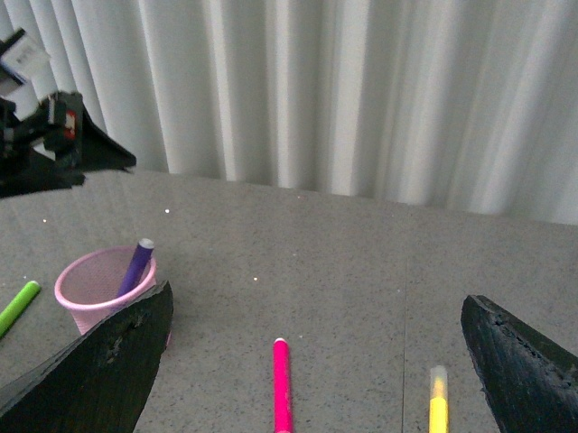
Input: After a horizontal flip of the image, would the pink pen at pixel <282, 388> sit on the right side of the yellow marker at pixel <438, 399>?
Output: yes
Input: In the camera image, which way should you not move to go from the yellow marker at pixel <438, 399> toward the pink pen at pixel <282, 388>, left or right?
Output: right
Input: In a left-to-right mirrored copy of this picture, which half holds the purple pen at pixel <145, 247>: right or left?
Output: right
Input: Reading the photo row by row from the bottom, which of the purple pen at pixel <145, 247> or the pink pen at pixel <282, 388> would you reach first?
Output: the pink pen
